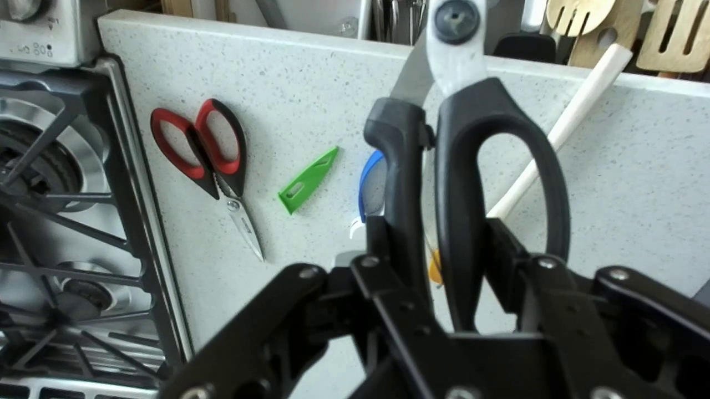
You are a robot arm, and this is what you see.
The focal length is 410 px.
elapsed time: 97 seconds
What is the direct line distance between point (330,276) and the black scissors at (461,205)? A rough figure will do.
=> 6cm
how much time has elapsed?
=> 97 seconds have elapsed.
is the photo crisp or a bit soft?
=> a bit soft
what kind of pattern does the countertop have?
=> it's a pale surface with small grey speckles all over.
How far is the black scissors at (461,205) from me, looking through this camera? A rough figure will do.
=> 15cm
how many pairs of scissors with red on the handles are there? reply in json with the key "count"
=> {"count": 1}
